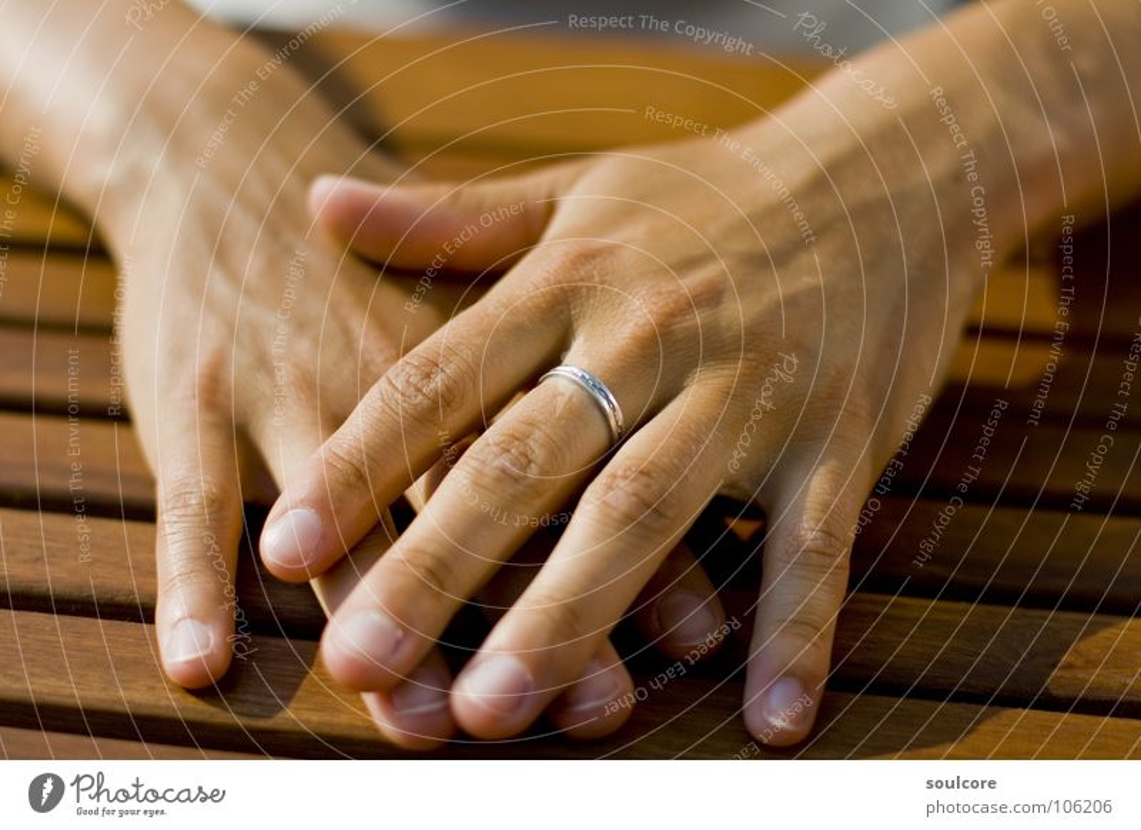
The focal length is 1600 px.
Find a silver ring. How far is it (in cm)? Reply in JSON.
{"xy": [595, 395], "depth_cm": 35.5}
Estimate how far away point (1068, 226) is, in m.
0.444
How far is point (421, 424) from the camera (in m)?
0.350
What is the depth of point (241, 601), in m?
0.334
